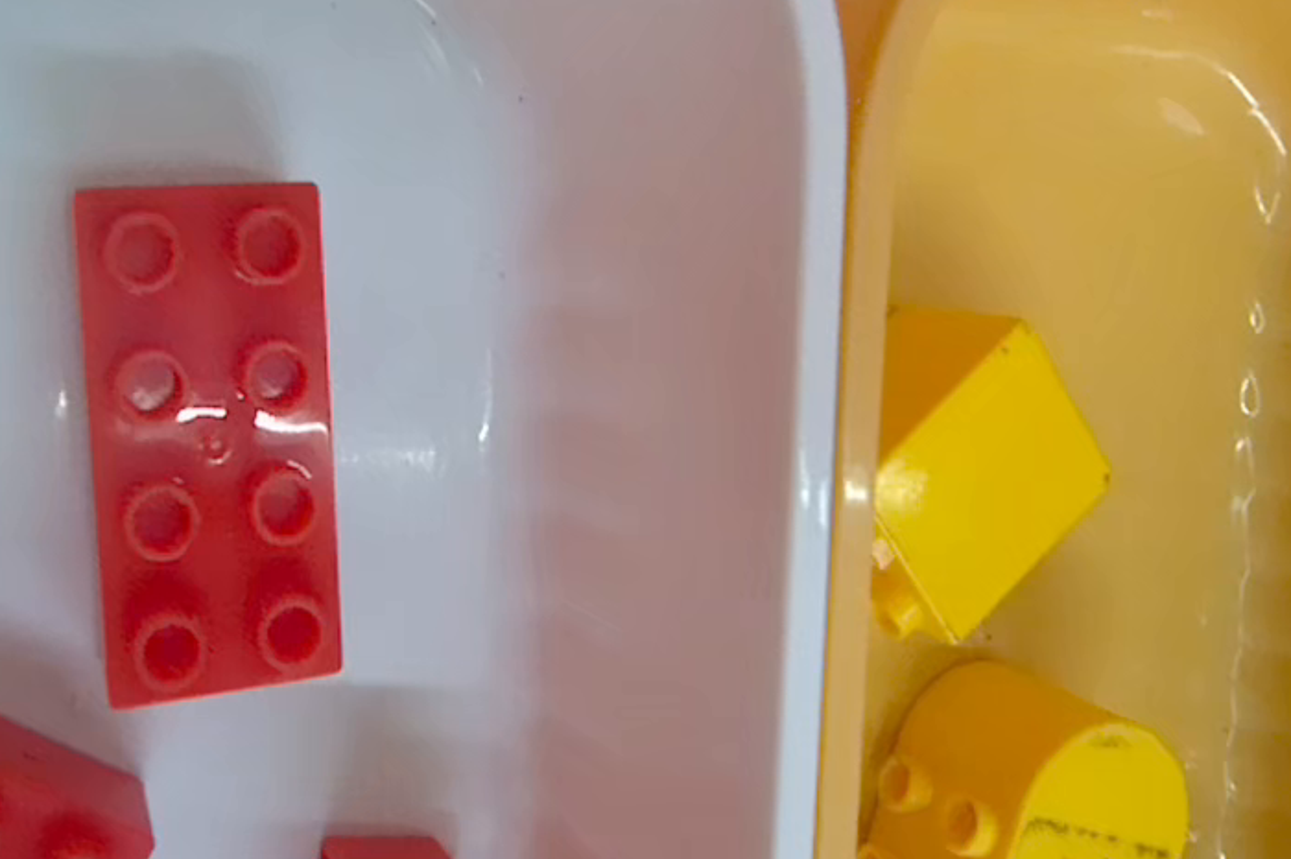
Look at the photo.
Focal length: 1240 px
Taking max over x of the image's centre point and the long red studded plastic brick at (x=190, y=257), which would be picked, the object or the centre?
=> The centre.
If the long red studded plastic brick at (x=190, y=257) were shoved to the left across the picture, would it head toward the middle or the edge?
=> The edge.
